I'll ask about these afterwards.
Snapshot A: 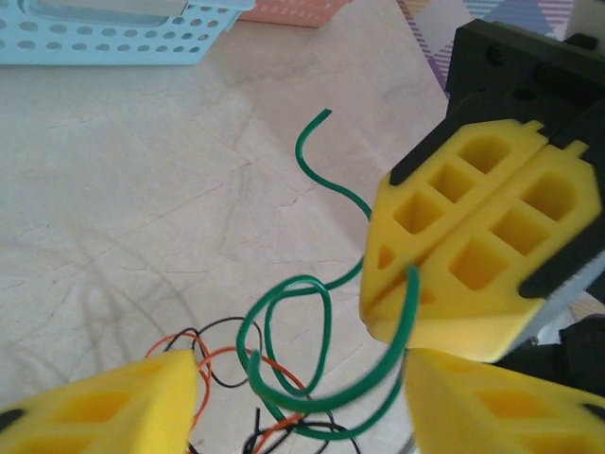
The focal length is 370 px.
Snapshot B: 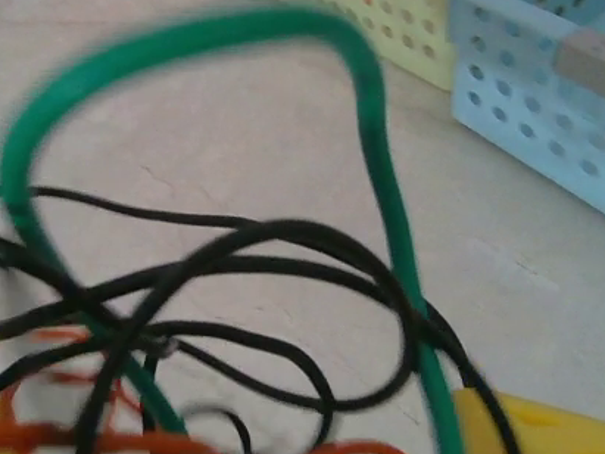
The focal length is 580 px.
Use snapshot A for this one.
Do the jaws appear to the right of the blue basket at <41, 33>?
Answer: Yes
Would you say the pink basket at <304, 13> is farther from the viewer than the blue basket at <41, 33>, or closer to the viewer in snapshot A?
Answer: Farther
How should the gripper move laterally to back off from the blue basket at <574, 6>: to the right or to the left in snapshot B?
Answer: Left
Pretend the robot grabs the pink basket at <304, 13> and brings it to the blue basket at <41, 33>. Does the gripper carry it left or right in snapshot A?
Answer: Left
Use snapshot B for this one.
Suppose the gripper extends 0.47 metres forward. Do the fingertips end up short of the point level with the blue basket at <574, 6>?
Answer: No
